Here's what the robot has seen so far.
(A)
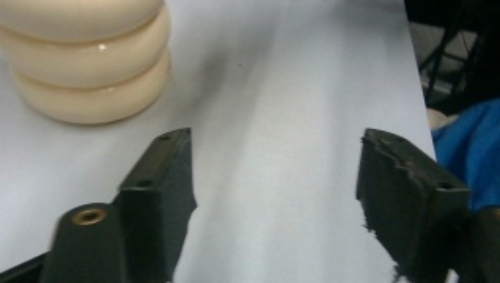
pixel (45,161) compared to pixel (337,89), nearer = pixel (45,161)
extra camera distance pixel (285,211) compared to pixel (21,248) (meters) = 0.040
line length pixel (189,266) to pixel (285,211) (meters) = 0.066
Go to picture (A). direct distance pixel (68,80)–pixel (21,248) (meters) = 0.092
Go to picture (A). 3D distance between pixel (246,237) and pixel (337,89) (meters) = 0.157
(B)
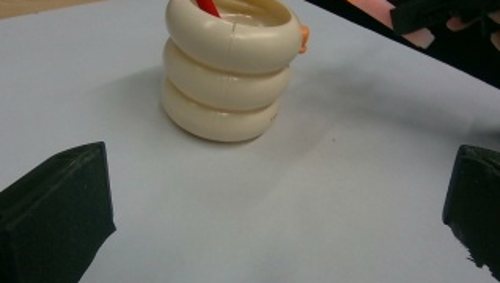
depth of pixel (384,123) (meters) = 0.363
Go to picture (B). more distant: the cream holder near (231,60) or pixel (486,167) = cream holder near (231,60)
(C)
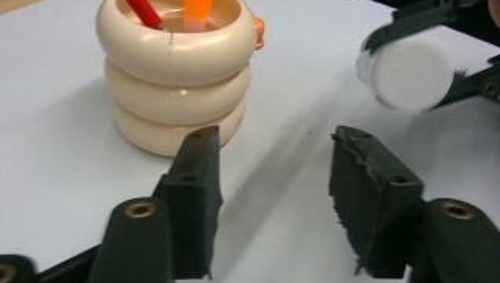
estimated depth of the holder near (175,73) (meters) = 0.196
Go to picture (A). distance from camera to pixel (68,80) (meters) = 0.188
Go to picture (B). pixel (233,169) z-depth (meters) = 0.263
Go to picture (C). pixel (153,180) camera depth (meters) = 0.239
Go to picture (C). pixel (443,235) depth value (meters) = 0.061
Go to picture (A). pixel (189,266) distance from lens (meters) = 0.182
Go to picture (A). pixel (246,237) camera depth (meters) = 0.196
